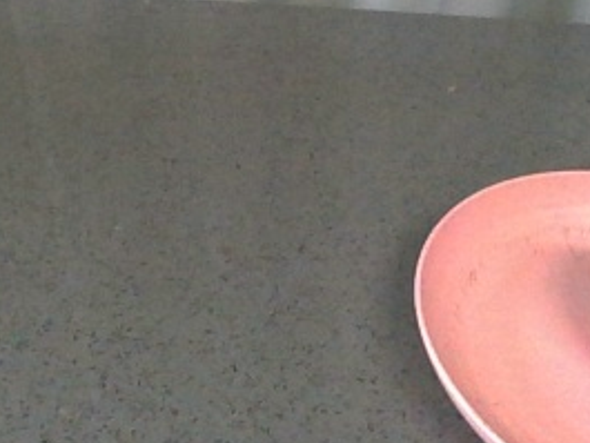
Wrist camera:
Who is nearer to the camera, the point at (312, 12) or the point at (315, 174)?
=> The point at (315, 174)
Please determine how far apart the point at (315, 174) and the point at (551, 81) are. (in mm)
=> 213 millimetres
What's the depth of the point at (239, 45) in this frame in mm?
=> 666 millimetres
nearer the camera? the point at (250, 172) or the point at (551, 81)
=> The point at (250, 172)
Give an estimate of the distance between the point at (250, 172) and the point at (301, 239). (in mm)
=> 67 millimetres
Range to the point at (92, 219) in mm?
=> 486 millimetres
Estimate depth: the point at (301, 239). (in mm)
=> 482 millimetres
